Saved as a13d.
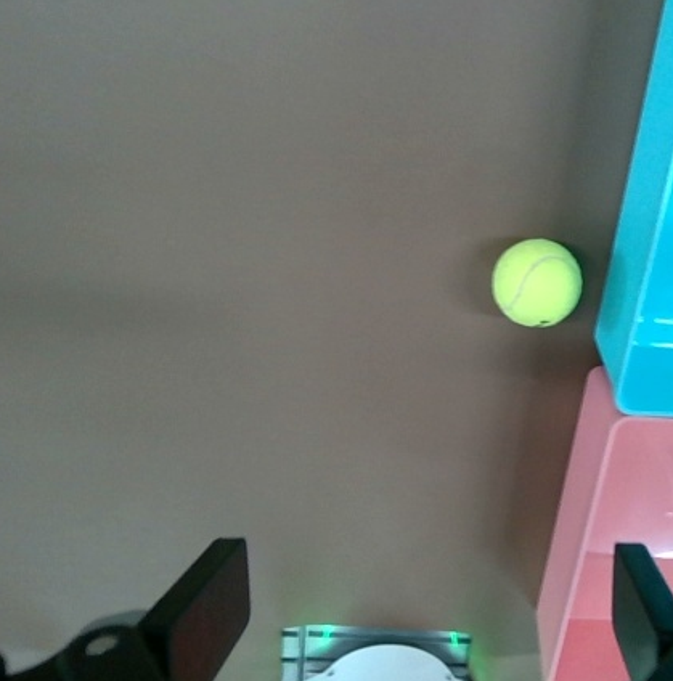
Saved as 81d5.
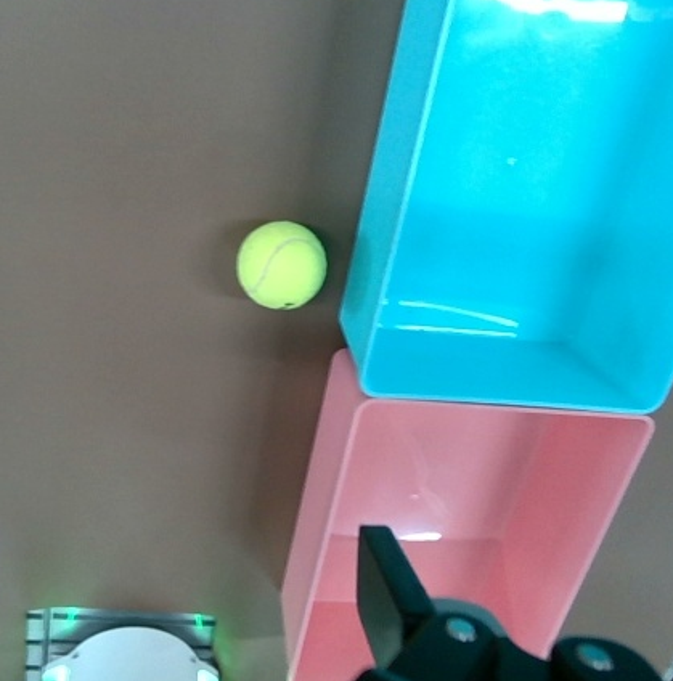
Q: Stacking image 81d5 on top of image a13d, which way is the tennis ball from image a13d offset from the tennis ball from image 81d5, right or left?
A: Right.
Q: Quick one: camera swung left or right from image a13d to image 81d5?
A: Right.
